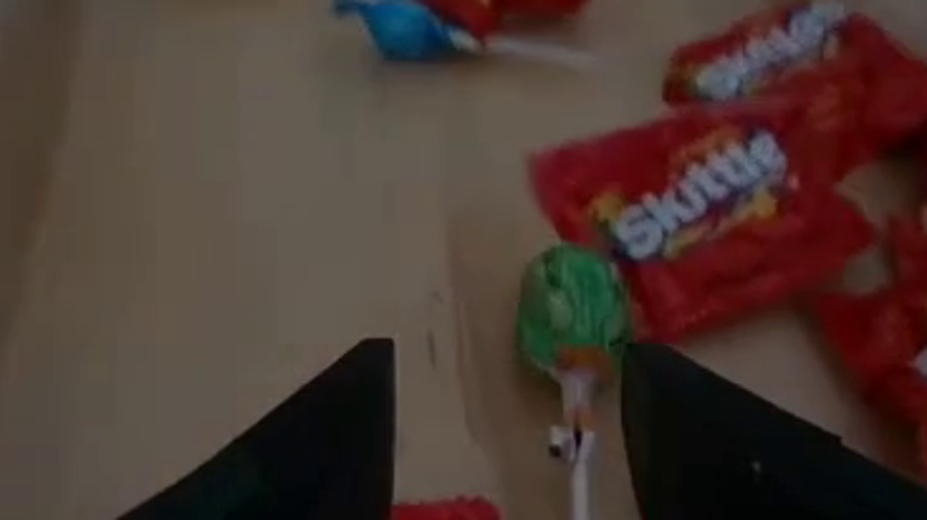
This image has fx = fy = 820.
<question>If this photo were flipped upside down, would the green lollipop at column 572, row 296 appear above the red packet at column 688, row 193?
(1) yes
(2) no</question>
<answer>1</answer>
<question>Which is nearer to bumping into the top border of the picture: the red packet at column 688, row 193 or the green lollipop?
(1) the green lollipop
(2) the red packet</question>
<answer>2</answer>
